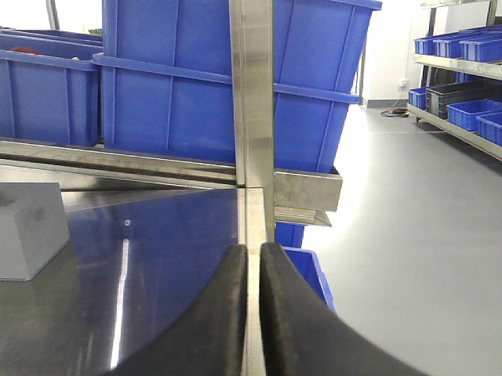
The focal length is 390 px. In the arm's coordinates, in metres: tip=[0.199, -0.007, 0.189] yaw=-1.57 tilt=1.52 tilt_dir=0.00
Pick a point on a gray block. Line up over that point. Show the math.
Gray block: at (34, 226)
Spot straight below the gripper: below the image
Offset right in the image: about -0.238 m
Offset up in the image: about 0.277 m
Image right, in the arm's axes = (cos(yaw), sin(yaw)) = (cos(-1.57), sin(-1.57)) = (0.001, -1.000)
Image up, in the arm's axes = (-sin(yaw), cos(yaw)) = (1.000, 0.001)
Move = offset right * image right + offset up * image up = -0.238 * (0.001, -1.000) + 0.277 * (1.000, 0.001) = (0.277, 0.238) m
Target = tip + move = (0.199, -0.007) + (0.277, 0.238) = (0.476, 0.231) m
Length of the move = sqrt(0.277^2 + 0.238^2) = 0.365 m
Lined up to begin with (within 0.02 m)? 0.365 >= 0.02, so no
